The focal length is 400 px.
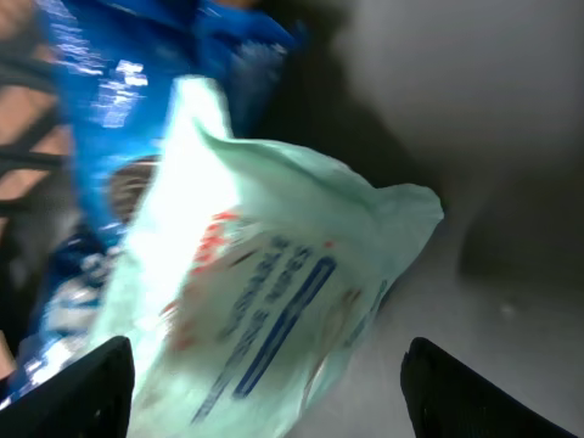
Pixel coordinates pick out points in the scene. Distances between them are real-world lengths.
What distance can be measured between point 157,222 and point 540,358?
0.116m

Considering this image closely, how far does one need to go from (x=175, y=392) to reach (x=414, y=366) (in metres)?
0.059

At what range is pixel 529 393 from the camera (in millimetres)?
123

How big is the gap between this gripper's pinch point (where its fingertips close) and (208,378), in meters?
0.016

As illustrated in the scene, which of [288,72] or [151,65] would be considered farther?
[288,72]

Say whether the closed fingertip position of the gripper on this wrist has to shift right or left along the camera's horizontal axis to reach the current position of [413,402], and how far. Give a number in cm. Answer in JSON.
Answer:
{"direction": "right", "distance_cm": 3.5}

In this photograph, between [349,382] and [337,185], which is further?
[349,382]

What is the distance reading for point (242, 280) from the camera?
0.090m

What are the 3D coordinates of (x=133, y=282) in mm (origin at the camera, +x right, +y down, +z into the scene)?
(-42, 17, 101)

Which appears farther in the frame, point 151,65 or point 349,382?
point 349,382

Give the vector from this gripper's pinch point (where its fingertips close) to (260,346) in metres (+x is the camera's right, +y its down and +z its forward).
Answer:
(0.000, -0.002, 0.003)

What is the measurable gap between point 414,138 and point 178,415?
0.339ft

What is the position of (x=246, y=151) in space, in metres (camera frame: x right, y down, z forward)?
(-0.010, -0.014, 0.082)

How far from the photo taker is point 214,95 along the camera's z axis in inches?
3.13

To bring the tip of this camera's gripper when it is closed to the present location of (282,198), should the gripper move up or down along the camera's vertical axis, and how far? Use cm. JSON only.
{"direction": "up", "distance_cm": 3.8}

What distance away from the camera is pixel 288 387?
0.107 meters

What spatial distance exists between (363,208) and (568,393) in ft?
0.285

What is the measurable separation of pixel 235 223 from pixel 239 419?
0.059 meters

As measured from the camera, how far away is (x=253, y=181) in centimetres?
8.2

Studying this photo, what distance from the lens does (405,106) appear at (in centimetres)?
12.1

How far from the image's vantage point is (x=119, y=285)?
104mm

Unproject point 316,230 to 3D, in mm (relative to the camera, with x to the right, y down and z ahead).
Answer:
(5, 3, 89)

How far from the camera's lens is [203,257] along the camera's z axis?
0.088 m

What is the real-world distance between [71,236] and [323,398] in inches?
4.27

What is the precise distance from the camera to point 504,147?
0.116 m
